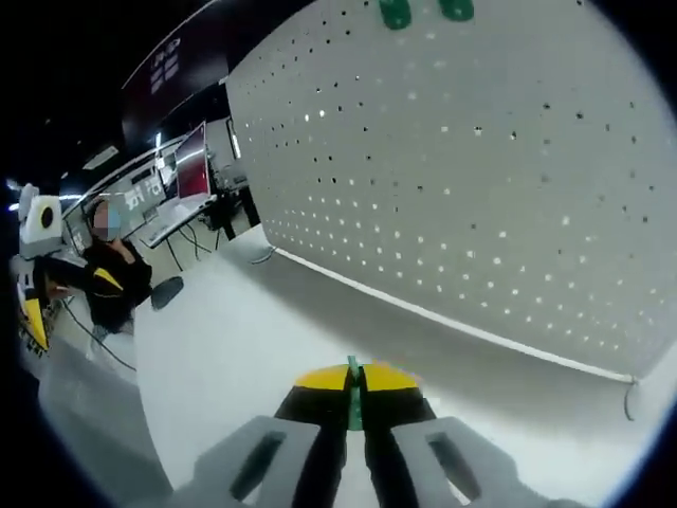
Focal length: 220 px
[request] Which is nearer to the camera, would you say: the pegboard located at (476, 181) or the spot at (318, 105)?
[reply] the pegboard located at (476, 181)
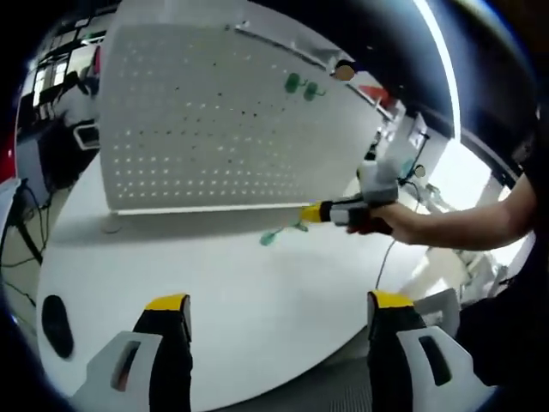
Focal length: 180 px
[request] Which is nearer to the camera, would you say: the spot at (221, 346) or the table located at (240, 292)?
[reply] the spot at (221, 346)
